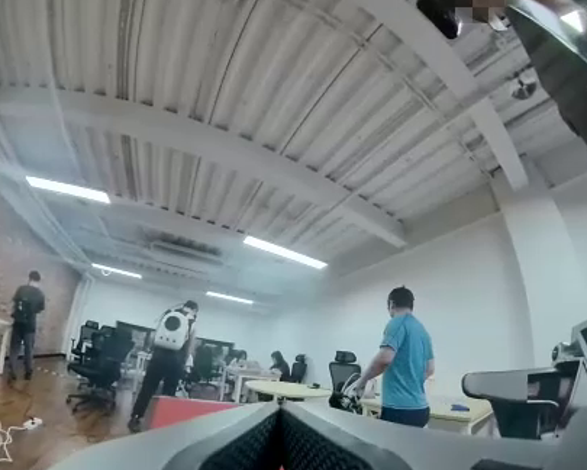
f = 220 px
closest to cam between the point at <374, 402> and the point at <348, 343>?
1. the point at <348, 343>
2. the point at <374, 402>
Answer:
2.
Say the depth of the point at <465, 364>.
1. 5.6 ft
2. 7.9 ft
Answer:
1.
The point at <421, 389> — depth?
1. 3.2 ft
2. 6.8 ft
Answer:
1.
